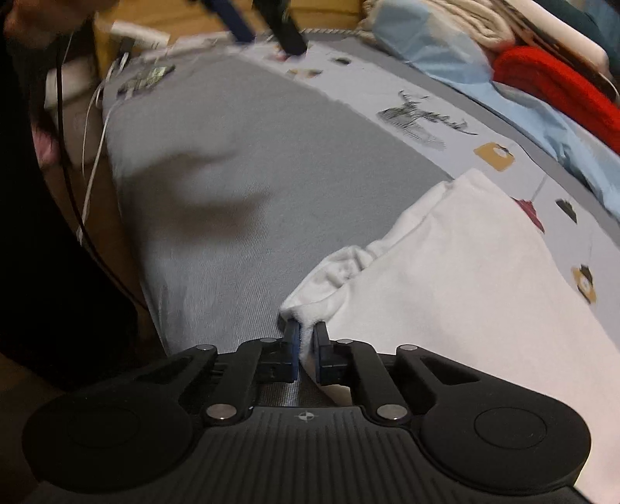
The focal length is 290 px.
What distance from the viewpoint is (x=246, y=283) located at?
0.209 meters

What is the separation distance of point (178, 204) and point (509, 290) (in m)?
0.293

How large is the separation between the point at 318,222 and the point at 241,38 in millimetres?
176

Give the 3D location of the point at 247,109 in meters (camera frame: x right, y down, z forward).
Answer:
(-0.086, -0.220, 0.384)

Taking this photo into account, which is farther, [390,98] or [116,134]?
[390,98]

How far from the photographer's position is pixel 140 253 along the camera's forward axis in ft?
0.756

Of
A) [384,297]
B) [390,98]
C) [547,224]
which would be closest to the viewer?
[384,297]

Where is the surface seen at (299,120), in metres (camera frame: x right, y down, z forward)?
(-0.010, -0.192, 0.373)

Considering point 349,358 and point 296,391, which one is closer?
point 349,358

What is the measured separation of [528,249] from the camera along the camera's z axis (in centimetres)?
20.0

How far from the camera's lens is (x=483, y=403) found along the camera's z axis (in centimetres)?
5.4

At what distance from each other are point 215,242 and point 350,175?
0.528 ft

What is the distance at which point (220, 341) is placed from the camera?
0.184 meters

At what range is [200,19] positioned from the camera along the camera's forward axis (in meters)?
0.643

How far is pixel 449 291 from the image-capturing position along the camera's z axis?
0.175 metres

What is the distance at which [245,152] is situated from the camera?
1.023 ft

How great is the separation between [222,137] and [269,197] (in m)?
0.134

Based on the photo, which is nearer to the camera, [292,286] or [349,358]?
[349,358]

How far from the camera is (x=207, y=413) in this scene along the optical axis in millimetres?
56

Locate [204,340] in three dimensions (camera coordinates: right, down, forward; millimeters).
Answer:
(-69, 54, 185)

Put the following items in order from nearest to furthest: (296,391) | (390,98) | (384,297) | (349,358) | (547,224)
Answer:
1. (349,358)
2. (296,391)
3. (384,297)
4. (547,224)
5. (390,98)

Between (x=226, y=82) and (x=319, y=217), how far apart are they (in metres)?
0.382

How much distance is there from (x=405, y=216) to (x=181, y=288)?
0.182 metres
